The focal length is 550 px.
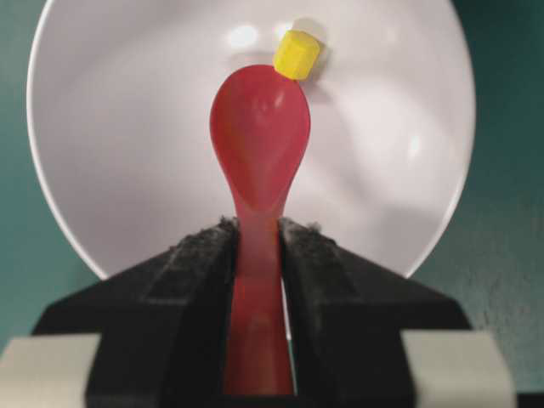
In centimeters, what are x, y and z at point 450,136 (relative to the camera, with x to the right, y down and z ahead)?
(5.8, -2.4, 17.6)

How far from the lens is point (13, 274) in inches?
11.31

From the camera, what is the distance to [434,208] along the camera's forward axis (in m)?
0.181

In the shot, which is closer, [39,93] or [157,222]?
[39,93]

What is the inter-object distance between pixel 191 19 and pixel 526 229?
6.47 inches

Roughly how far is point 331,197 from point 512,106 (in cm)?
8.2

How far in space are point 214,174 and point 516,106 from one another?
127 millimetres

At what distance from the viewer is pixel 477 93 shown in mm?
225

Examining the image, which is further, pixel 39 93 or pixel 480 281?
pixel 480 281

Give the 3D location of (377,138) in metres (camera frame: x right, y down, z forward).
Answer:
(0.042, -0.028, 0.215)

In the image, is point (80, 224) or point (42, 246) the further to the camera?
point (42, 246)

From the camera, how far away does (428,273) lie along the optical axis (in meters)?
0.247

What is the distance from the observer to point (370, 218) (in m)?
0.211

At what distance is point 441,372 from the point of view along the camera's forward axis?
0.232 ft

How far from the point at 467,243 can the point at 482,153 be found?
4.0 cm

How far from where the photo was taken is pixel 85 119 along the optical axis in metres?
0.212

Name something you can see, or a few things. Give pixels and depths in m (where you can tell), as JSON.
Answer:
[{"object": "spoon", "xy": [257, 152]}, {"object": "bowl", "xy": [110, 169], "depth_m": 0.221}]

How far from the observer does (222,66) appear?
22.8cm
